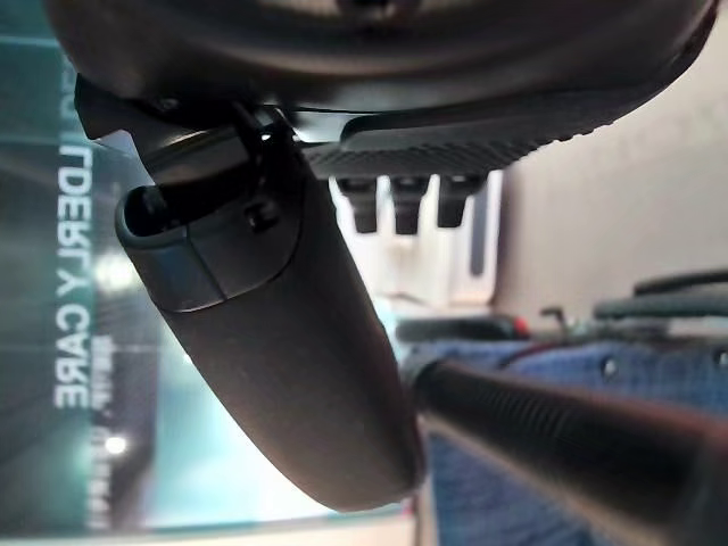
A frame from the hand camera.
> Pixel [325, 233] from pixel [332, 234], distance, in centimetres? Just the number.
0.2
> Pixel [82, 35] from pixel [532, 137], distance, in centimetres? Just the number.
7.0
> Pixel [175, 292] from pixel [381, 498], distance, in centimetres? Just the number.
7.9
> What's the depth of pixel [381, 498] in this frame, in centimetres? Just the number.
9.7
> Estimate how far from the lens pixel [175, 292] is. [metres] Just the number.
0.062
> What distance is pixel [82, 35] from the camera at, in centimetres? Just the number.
4.4
